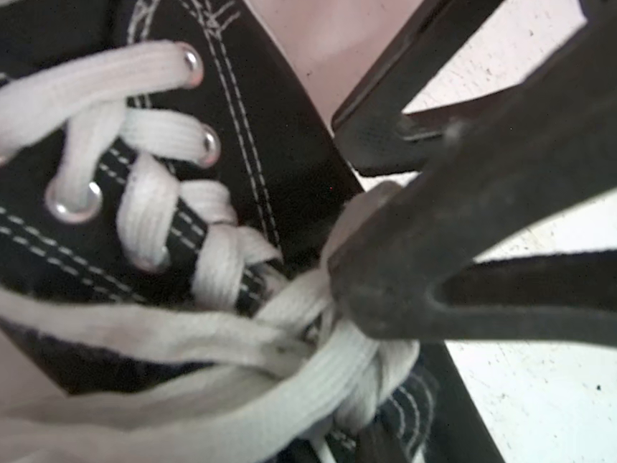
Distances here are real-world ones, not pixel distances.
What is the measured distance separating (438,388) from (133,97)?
9.8 centimetres

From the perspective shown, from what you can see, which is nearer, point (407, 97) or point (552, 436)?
point (407, 97)

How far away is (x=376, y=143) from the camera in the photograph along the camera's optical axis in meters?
0.115

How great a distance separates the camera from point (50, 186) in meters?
0.085

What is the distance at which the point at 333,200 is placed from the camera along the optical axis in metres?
0.122

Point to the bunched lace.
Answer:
(360, 372)

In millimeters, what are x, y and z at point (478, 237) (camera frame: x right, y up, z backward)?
(24, -1, -69)

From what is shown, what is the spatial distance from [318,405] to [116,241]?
0.047 meters

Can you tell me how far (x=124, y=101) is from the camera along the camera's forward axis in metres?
0.089

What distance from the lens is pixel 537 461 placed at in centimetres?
17.8

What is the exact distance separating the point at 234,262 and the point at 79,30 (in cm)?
5.0

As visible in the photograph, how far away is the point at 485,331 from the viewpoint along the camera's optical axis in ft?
0.279

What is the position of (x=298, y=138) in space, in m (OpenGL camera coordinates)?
(-0.002, 0.022, -0.118)

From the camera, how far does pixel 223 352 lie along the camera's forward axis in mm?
88

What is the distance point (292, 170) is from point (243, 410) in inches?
2.11

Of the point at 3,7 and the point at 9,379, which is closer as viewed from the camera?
the point at 3,7

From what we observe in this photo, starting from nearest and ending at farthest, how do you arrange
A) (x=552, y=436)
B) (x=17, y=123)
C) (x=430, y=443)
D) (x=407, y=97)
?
(x=17, y=123) → (x=407, y=97) → (x=430, y=443) → (x=552, y=436)

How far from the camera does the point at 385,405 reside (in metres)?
0.104
